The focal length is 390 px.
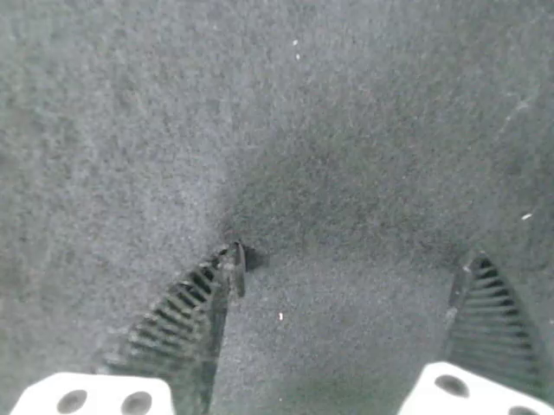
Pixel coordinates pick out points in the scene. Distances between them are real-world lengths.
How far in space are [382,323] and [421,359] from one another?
0.022 m

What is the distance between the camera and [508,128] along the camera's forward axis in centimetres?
10.7

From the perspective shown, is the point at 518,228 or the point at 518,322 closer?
the point at 518,322

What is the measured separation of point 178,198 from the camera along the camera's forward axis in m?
0.112

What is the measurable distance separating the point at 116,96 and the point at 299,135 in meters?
0.048

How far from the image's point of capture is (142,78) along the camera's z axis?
0.327ft

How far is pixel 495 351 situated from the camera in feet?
0.271

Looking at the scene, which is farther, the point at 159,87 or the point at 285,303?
the point at 285,303

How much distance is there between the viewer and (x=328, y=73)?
100mm

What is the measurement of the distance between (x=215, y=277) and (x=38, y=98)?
0.065m

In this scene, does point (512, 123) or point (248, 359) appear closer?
point (512, 123)

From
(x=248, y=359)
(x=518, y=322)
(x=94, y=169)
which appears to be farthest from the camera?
(x=248, y=359)

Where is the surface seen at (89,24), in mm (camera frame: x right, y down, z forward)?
(-44, -43, 95)

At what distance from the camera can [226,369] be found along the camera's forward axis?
0.138 meters

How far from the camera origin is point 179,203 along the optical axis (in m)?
0.113

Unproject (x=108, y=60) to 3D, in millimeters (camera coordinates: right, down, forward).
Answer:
(-41, -35, 98)

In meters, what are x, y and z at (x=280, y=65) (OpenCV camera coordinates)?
(0.002, -0.034, 0.099)

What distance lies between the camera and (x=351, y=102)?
103 millimetres

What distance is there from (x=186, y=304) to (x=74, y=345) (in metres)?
0.061

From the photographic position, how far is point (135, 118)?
0.339ft

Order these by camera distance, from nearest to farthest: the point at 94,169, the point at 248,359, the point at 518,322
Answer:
the point at 518,322 < the point at 94,169 < the point at 248,359

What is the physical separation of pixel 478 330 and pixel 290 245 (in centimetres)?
5.3
